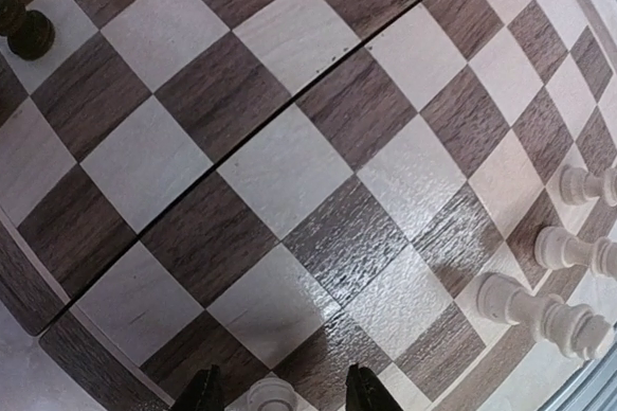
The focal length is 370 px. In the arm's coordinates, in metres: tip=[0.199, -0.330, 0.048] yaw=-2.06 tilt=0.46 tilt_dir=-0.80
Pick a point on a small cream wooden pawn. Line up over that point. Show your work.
Small cream wooden pawn: pixel (580, 185)
Where the gripper would land: (275, 358)
Gap right in the image ≈ 0.125 m
Gap up in the image ≈ 0.053 m
Image right, in the arm's axes = (cos(yaw), sin(yaw)) = (cos(-2.06), sin(-2.06)) = (-0.470, -0.883)
Image up, in the arm's axes = (-sin(yaw), cos(yaw)) = (0.883, -0.470)
Move = gap right * image right + gap up * image up = 0.125 * (-0.470, -0.883) + 0.053 * (0.883, -0.470) = (-0.012, -0.135) m
Goal = tip + move = (0.199, -0.330) + (-0.012, -0.135) = (0.187, -0.465) m
Distance to move = sqrt((-0.012)^2 + (-0.135)^2) = 0.136 m
Lined up already (within 0.02 m)? 0.136 >= 0.02, so no
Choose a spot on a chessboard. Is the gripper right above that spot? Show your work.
Chessboard: pixel (262, 162)
Where the gripper would land: (275, 358)
Gap right in the image ≈ -0.002 m
Gap up in the image ≈ 0.061 m
Image right, in the arm's axes = (cos(yaw), sin(yaw)) = (cos(-2.06), sin(-2.06)) = (-0.470, -0.883)
Image up, in the arm's axes = (-sin(yaw), cos(yaw)) = (0.883, -0.470)
Move = gap right * image right + gap up * image up = -0.002 * (-0.470, -0.883) + 0.061 * (0.883, -0.470) = (0.055, -0.027) m
Goal = tip + move = (0.199, -0.330) + (0.055, -0.027) = (0.254, -0.357) m
Distance to move = sqrt(0.055^2 + (-0.027)^2) = 0.061 m
Lined up (within 0.02 m)? 0.061 >= 0.02, so no
